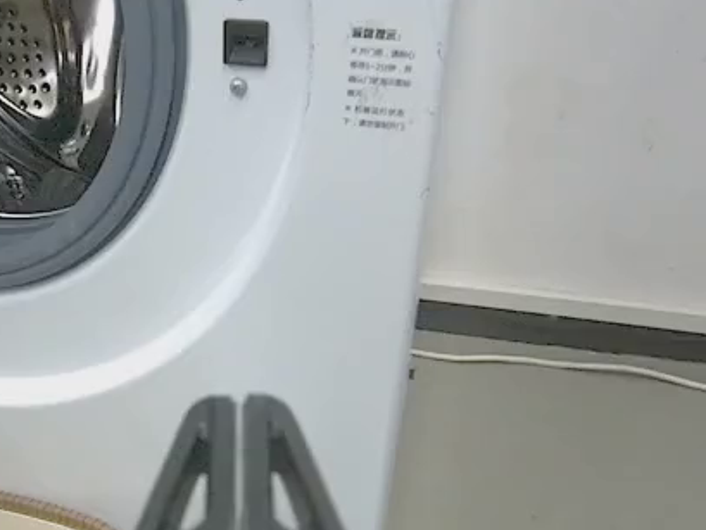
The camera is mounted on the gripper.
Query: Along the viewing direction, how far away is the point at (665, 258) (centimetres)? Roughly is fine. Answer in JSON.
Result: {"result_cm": 103}
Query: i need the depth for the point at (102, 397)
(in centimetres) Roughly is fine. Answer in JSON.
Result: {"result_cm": 53}
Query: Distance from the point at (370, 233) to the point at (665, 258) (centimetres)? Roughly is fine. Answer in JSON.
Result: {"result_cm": 67}
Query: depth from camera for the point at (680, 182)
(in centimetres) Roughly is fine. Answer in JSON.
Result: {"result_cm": 99}
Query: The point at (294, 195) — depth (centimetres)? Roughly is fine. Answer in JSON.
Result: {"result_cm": 45}
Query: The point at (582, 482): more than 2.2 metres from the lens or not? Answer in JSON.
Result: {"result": false}
